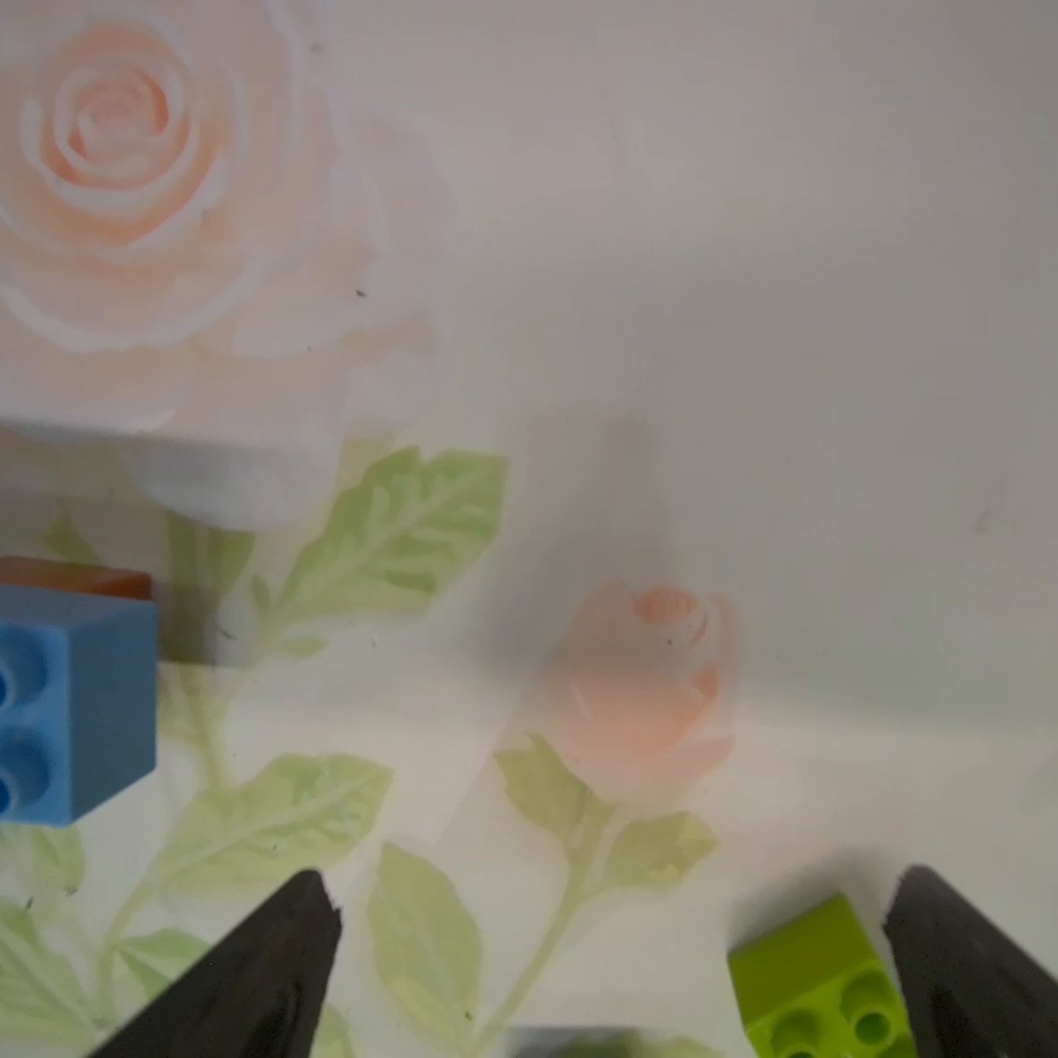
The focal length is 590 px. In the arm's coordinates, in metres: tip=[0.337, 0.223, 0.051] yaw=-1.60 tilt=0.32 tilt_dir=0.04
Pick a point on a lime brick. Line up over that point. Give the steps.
Lime brick: at (822, 980)
Where the gripper would land: (618, 760)
Offset right in the picture ≈ 0.044 m
Offset up in the picture ≈ -0.038 m
Picture right, in the arm's axes = (cos(yaw), sin(yaw)) = (cos(-1.60), sin(-1.60)) = (-0.029, -1.000)
Picture up, in the arm's axes = (-sin(yaw), cos(yaw)) = (1.000, -0.029)
Move = offset right × picture right + offset up × picture up = 0.044 × (-0.029, -1.000) + (-0.038) × (1.000, -0.029) = (-0.039, -0.043) m
New position = tip + move = (0.337, 0.223) + (-0.039, -0.043) = (0.298, 0.180) m
Distance to move = √((-0.039)² + (-0.043)²) = 0.058 m
Lined up before the move (within 0.02 m)? 0.058 ≥ 0.02, so no
